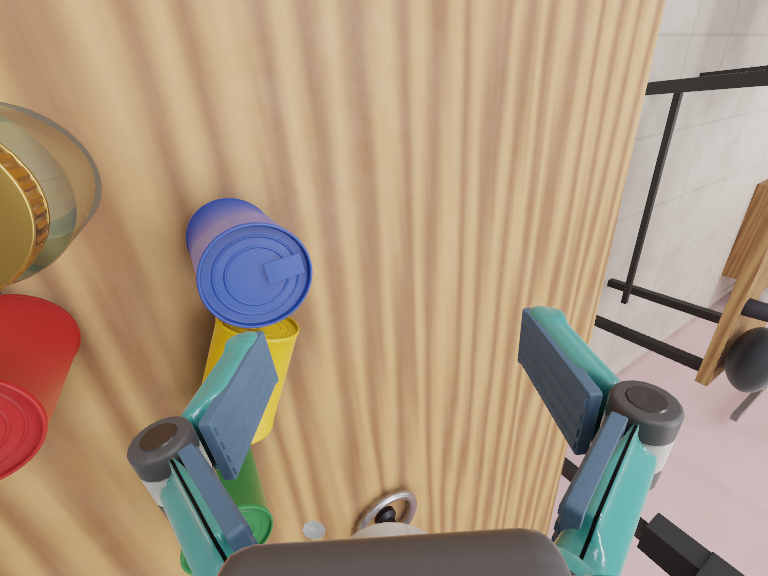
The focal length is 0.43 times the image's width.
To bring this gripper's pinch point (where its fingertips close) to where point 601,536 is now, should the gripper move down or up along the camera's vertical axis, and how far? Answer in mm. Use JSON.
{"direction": "down", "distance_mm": 24}

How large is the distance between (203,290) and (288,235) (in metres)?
0.058

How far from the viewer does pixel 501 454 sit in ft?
2.275

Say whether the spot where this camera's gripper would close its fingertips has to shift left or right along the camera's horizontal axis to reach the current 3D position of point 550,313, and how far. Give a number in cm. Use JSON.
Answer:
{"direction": "right", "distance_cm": 5.4}

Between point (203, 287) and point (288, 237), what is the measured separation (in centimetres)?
5.7

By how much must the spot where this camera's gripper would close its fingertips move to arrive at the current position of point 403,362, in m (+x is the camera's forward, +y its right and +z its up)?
(0.314, 0.022, -0.075)

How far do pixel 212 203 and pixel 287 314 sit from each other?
0.371ft

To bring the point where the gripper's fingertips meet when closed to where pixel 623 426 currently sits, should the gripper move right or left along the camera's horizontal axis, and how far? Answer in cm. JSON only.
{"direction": "right", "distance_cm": 5.1}

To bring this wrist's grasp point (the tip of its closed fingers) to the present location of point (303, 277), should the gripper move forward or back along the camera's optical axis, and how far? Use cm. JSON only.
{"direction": "forward", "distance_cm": 9.4}

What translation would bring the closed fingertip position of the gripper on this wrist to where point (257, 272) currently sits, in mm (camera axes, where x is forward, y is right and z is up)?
(77, -82, 31)

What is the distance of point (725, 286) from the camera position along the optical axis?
4086mm

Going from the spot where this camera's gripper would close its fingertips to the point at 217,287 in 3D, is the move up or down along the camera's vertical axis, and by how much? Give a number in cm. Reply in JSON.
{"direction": "up", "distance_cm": 2.2}

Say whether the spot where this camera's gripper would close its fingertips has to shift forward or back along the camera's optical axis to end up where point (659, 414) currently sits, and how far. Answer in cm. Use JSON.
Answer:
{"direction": "back", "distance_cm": 5.5}

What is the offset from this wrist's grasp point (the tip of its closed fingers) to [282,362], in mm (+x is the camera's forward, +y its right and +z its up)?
(150, -88, -40)

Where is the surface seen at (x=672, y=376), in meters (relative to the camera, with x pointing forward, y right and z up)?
(3.143, 2.635, -0.808)

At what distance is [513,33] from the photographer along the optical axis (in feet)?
1.175

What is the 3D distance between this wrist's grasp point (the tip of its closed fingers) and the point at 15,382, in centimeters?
19.1

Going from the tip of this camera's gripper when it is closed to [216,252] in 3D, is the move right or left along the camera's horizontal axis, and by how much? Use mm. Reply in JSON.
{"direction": "left", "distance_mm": 99}

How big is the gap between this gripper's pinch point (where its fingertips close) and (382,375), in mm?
316

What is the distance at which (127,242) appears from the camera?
25.2 centimetres
